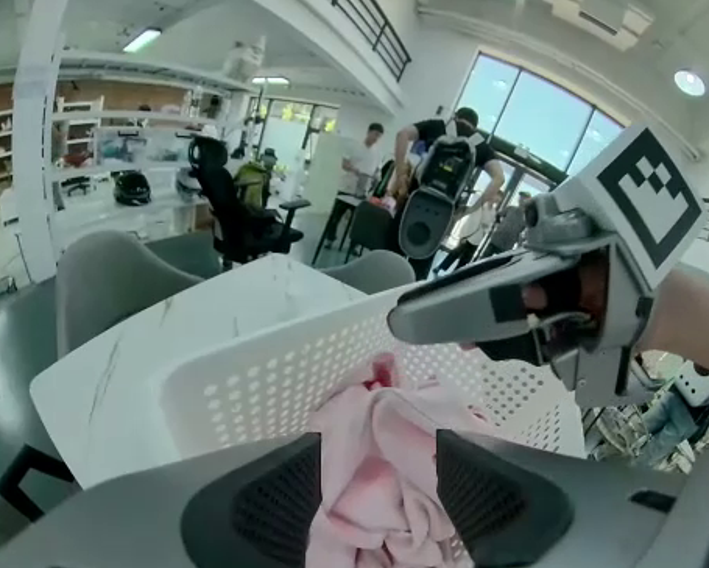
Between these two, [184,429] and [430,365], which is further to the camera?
[430,365]

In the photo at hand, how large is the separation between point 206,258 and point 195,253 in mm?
154

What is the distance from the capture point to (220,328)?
43.3 centimetres

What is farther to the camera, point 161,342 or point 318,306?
point 318,306

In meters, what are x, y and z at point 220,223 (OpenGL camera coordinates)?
(-0.903, 0.417, -1.499)

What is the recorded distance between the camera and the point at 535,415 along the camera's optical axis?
246 mm

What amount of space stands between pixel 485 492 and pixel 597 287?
0.12m

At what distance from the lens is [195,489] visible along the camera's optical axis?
35mm

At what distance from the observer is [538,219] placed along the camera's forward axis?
12.1 centimetres

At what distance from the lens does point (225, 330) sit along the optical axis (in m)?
0.43

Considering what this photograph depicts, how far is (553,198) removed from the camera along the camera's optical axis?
0.373 ft

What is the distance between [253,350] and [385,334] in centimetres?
17.4

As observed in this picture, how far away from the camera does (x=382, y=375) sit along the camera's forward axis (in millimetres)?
296

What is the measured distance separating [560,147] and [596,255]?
552.2 centimetres

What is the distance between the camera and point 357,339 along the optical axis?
0.828ft

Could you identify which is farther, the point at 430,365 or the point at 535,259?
the point at 430,365

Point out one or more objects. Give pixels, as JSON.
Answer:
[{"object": "basket wall", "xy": [259, 373]}]

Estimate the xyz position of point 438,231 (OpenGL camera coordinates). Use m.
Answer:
(0.566, 0.365, -1.536)
